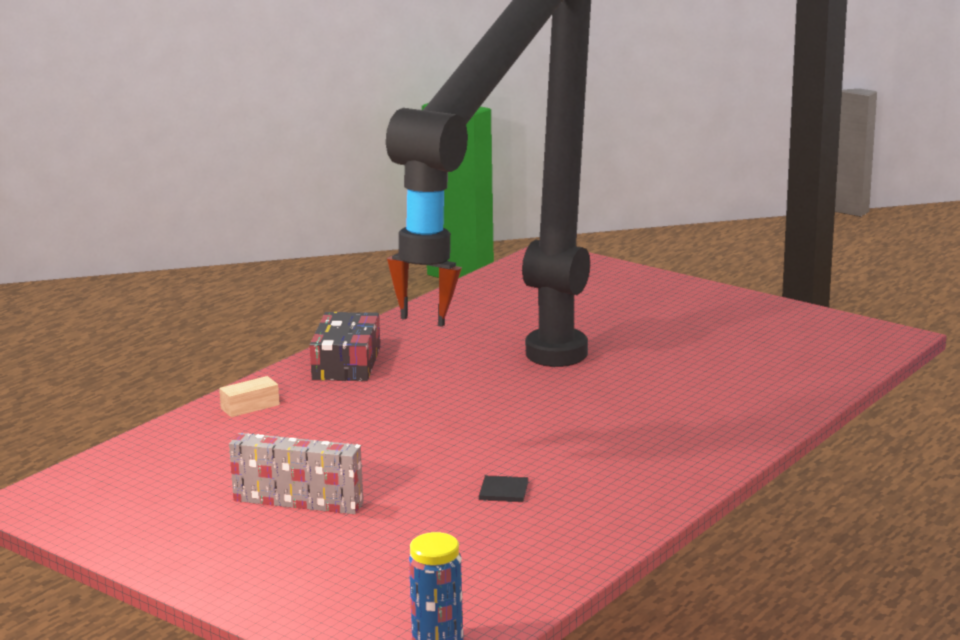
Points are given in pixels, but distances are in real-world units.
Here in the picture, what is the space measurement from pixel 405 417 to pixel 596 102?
8.969 feet

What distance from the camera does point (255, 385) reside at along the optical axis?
9.377ft

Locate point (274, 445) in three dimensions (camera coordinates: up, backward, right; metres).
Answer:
(-0.180, -2.517, -0.295)

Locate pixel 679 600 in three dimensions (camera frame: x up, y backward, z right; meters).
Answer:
(-0.553, -3.457, 0.393)

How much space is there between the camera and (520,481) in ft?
8.48

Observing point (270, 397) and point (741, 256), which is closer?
point (270, 397)

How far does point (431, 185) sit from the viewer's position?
2.52 metres

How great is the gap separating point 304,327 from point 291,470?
91.98 inches

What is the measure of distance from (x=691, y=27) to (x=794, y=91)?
2.933 ft

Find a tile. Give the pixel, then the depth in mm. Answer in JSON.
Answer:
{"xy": [503, 488], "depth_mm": 2566}

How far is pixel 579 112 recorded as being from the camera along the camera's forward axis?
289.1cm

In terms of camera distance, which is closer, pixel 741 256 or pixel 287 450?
pixel 287 450

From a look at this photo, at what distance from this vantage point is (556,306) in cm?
297.6

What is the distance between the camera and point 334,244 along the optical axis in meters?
5.37

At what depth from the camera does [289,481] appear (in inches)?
99.35

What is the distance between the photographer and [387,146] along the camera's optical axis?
2.52 metres

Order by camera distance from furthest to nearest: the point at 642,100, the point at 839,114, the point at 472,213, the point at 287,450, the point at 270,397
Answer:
the point at 642,100, the point at 472,213, the point at 839,114, the point at 270,397, the point at 287,450

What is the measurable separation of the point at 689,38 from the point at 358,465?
3.16m
